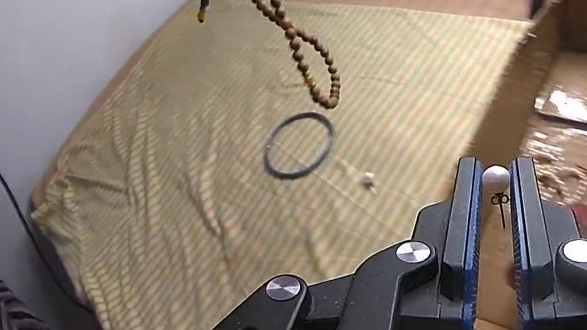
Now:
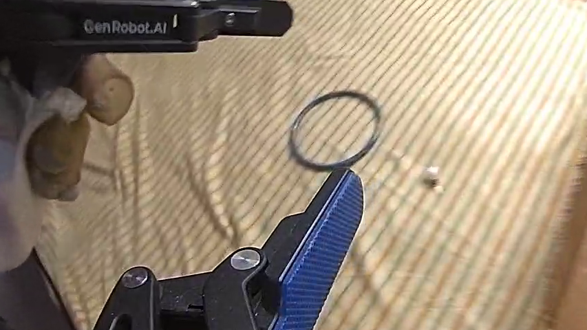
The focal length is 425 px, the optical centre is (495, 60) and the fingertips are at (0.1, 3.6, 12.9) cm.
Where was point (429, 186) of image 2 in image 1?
[366, 188]
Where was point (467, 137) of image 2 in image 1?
[399, 146]
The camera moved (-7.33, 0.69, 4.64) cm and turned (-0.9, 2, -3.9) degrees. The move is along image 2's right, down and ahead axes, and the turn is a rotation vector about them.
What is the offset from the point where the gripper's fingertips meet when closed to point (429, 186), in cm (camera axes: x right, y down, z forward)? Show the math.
In image 1: (366, 188)
Lens distortion: too large to triangulate
Depth by eye ~ 25.3 cm
Right of the camera ~ -4.1 cm
Down from the camera ~ 7.8 cm
Offset = (right, down, depth) - fingertips = (-4.1, 7.8, 25.3) - (0.1, 3.6, 12.9) = (-4.2, 4.2, 12.4) cm
Is that point where the fingertips would close? no
